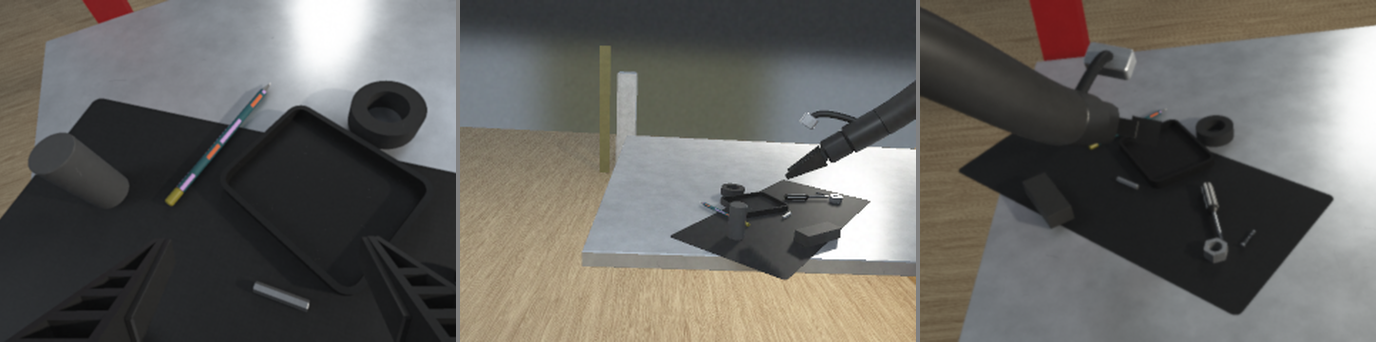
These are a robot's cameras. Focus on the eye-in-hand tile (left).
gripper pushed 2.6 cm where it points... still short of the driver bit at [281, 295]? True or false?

True

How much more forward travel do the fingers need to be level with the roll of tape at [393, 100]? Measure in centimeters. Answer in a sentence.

Along where the gripper points, the separation between its tips and the roll of tape at [393, 100] is 15.2 cm.

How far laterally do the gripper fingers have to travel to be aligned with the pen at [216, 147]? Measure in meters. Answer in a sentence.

The lateral offset of the pen at [216, 147] from the gripper fingertips is 0.041 m to the left.

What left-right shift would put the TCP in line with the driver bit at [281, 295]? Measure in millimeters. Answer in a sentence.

Compared with the fingertips, the driver bit at [281, 295] sits off to the side by 11 mm to the right.

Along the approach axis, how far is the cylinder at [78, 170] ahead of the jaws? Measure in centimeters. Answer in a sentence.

To be level with the cylinder at [78, 170], the gripper must still advance 8.5 cm.

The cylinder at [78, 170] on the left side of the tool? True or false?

True

